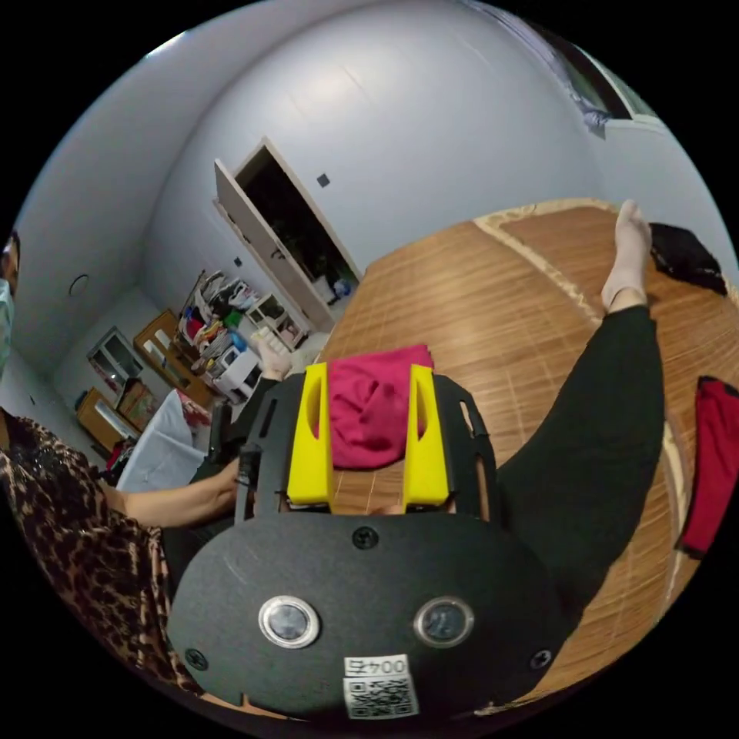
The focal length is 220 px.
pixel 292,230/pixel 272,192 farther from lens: Pixel 292,230.
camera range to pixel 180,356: 3.55 m.
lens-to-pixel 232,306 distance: 2.66 m.
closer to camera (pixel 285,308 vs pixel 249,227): Pixel 249,227.
